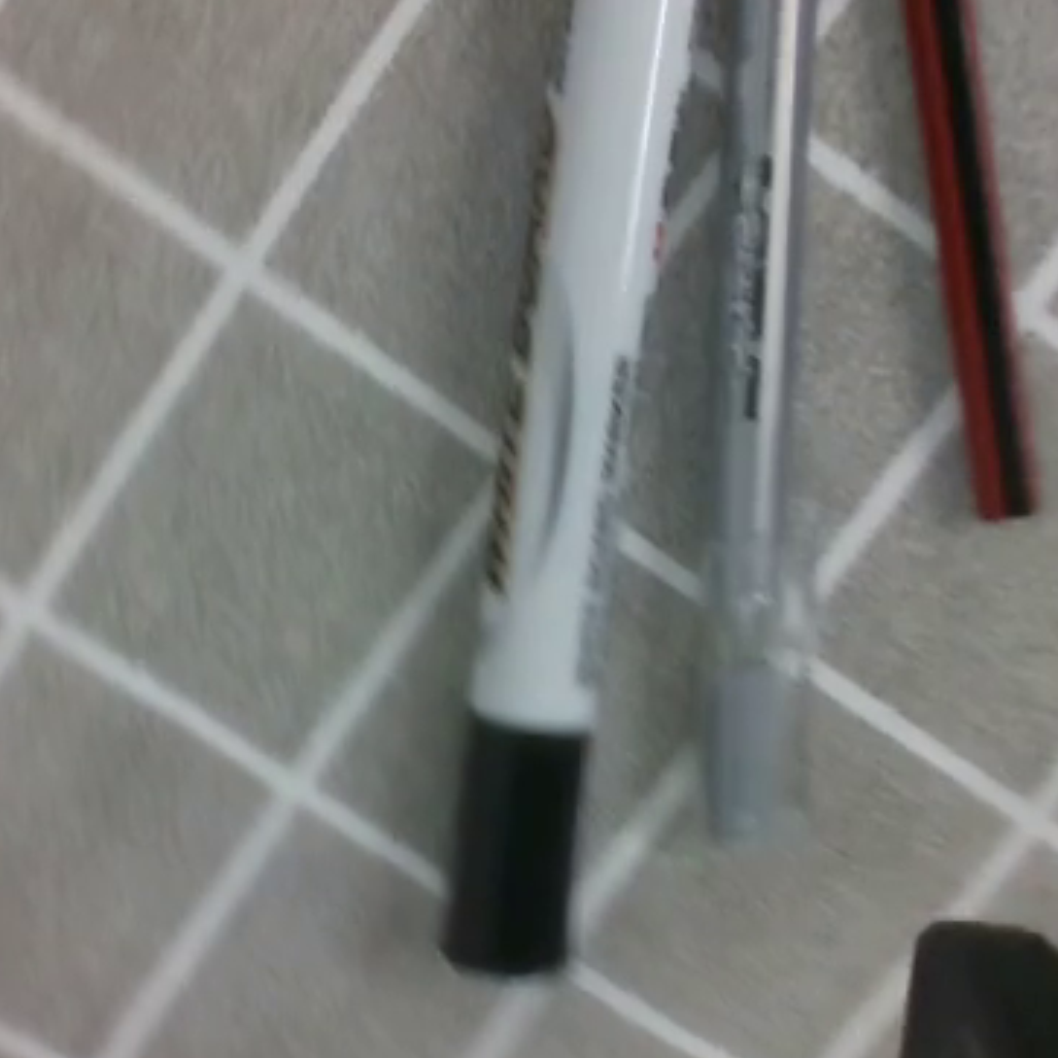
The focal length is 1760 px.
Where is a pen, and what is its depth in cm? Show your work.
Location: (631, 24)
Opposite edges: (498, 456), (622, 473)
Apparent size = √((622 − 498)² + (473 − 456)²) = 125 px
Actual size ≈ 1.4 cm
Depth = focal length × actual size / apparent size = 1760 × 1.4 / 125 = 19.7 cm
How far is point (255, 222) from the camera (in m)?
0.205
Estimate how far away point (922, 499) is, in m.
0.212
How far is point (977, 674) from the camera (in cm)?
21.7
